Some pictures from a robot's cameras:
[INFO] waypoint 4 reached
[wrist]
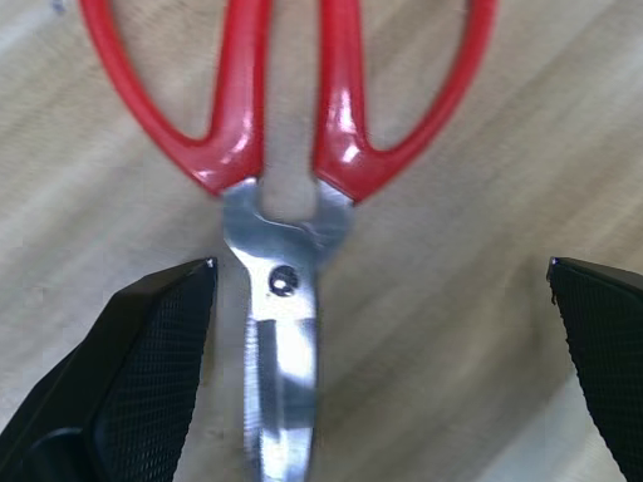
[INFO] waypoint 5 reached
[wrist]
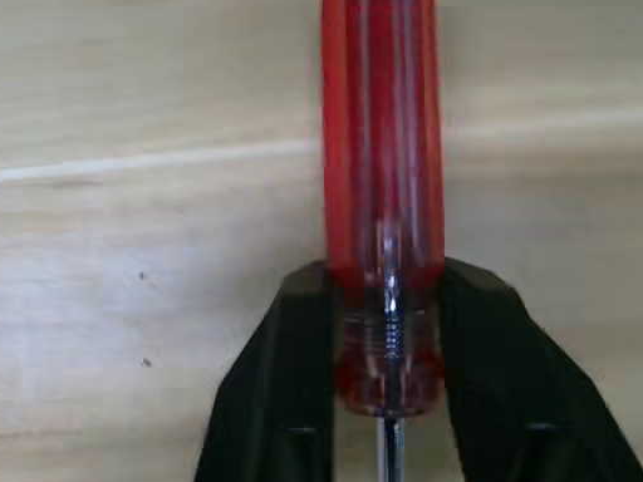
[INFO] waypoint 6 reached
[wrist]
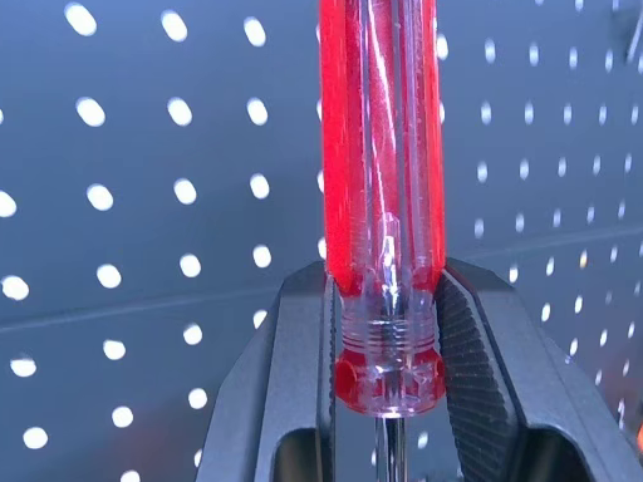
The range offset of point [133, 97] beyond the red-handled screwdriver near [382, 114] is 5.7 cm.
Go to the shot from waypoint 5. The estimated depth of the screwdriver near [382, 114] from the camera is 8.5 cm.
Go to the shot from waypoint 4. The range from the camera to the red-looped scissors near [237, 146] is 10.1 cm.
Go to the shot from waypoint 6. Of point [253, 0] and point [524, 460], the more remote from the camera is point [253, 0].
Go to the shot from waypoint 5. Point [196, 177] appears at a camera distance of 10.6 cm.
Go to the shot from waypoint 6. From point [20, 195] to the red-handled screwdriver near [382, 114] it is 11.1 cm.
